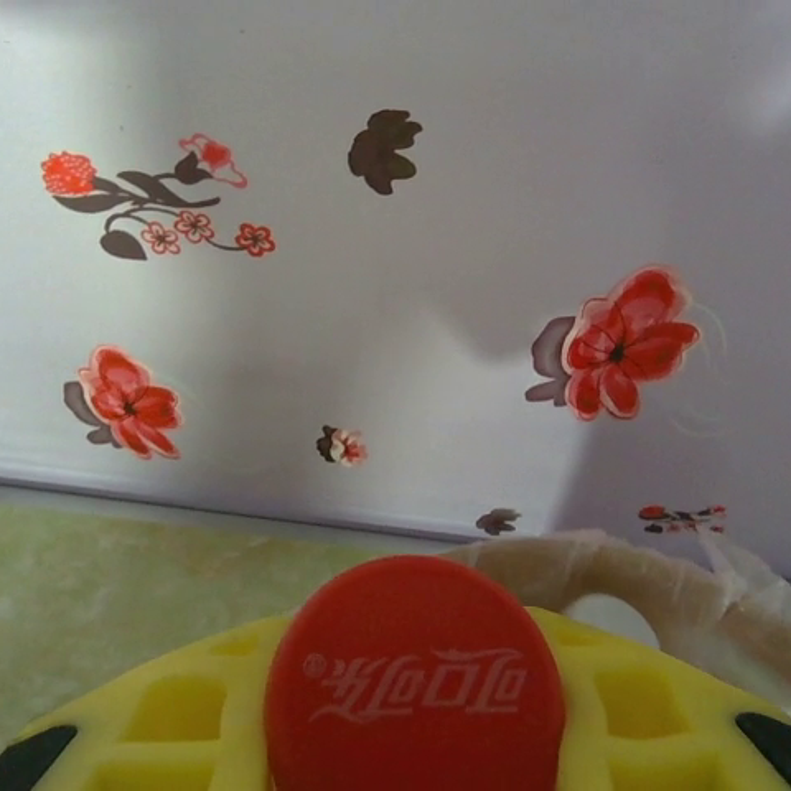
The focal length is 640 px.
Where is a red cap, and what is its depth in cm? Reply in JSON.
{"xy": [412, 676], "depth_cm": 6.6}
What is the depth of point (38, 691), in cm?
43.8
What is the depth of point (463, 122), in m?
0.283
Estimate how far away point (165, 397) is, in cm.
44.9
